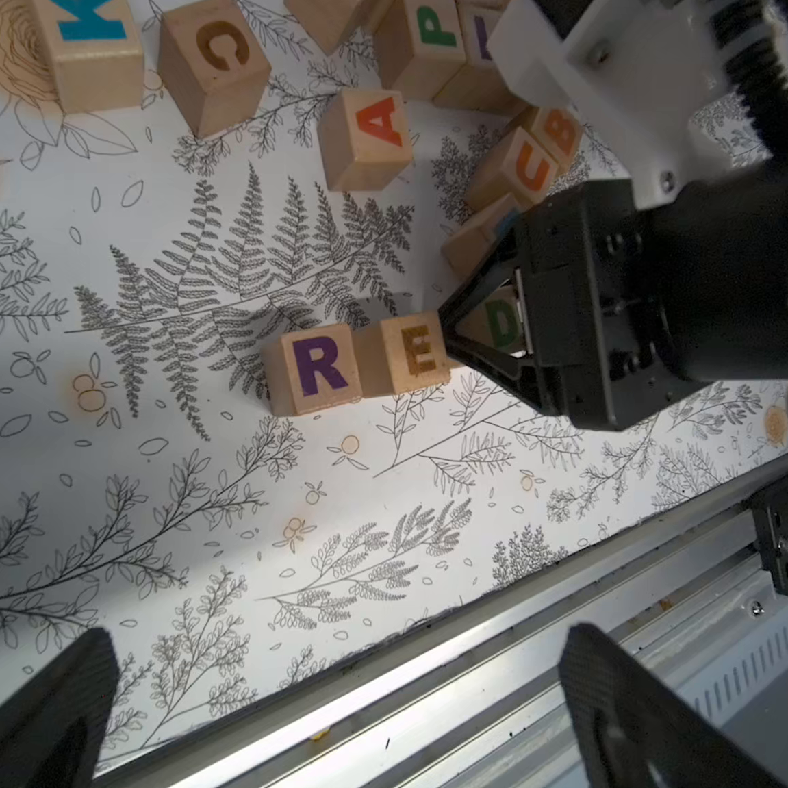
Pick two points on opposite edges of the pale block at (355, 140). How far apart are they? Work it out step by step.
Physical size: about 4.0 cm
Edges: (320, 146), (409, 131)
Size in pixels = sqrt((409 - 320)^2 + (146 - 131)^2) = 90 px
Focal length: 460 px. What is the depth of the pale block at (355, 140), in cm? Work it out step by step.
Depth = focal length * physical size / size in pixels = 460 * 4.0 / 90 = 20.4 cm
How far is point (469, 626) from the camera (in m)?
0.230
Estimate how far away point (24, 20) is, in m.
0.170
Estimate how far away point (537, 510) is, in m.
0.252
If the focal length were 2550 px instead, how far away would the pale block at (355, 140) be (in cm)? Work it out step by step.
Depth = focal length * physical size / size in pixels = 2550 * 4.0 / 90 = 113.3 cm
